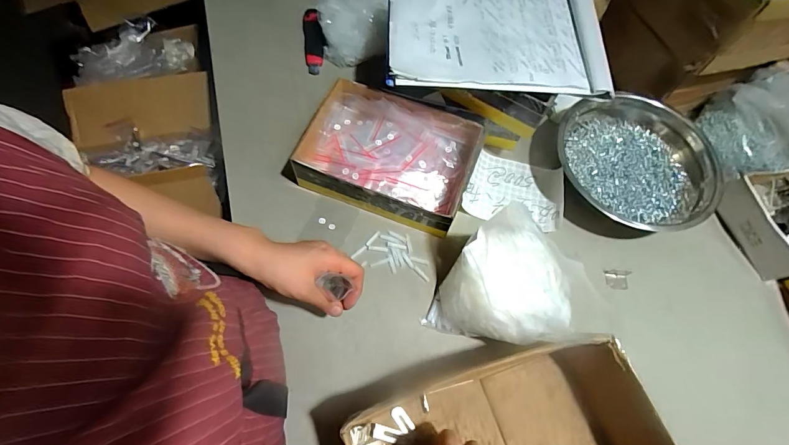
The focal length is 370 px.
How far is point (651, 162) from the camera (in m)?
0.547
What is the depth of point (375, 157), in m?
0.553
